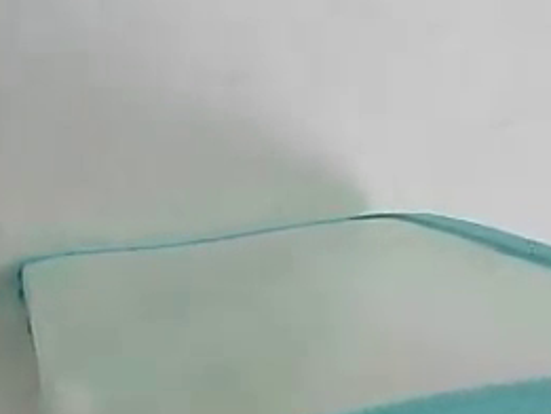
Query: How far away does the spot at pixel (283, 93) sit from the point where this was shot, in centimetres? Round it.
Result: ~31 cm
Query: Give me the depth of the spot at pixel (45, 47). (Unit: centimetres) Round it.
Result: ~30 cm
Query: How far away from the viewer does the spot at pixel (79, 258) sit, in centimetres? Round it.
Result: ~28 cm
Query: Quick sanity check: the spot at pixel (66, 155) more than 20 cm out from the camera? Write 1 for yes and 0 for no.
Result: 1
